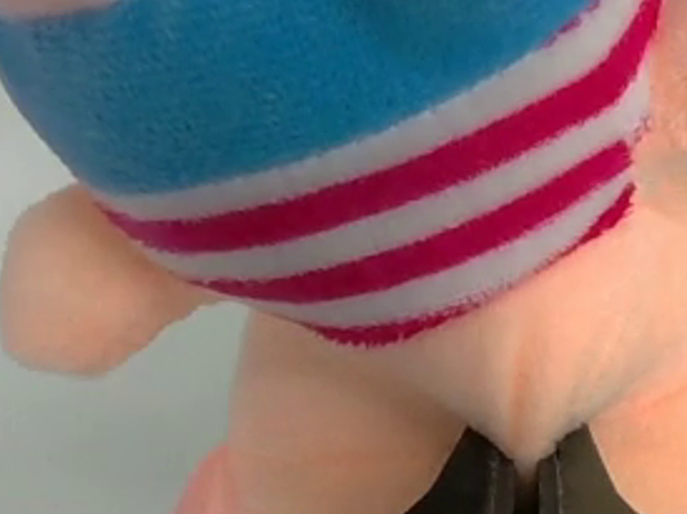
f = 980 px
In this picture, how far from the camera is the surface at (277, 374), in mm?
160 mm.

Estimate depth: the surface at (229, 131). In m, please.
0.108 m.

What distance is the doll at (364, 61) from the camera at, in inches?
4.0 in.

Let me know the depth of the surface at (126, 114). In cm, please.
10.9 cm.

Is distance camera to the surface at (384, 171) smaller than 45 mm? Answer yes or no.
No.

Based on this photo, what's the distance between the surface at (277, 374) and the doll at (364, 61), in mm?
71 mm.

